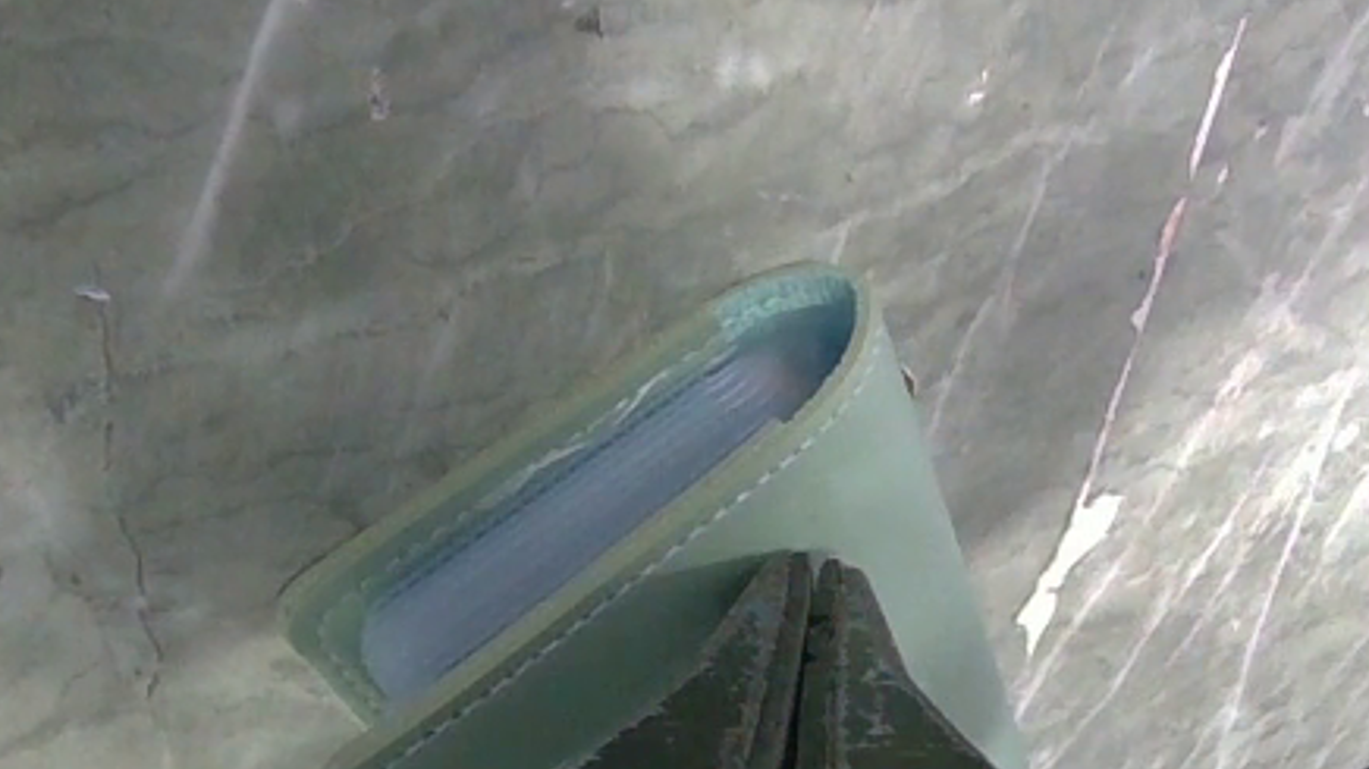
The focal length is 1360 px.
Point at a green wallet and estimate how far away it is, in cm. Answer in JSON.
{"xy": [510, 616], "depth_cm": 15.0}
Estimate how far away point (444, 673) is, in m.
0.148
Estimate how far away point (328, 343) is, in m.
0.131
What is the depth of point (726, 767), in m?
0.089
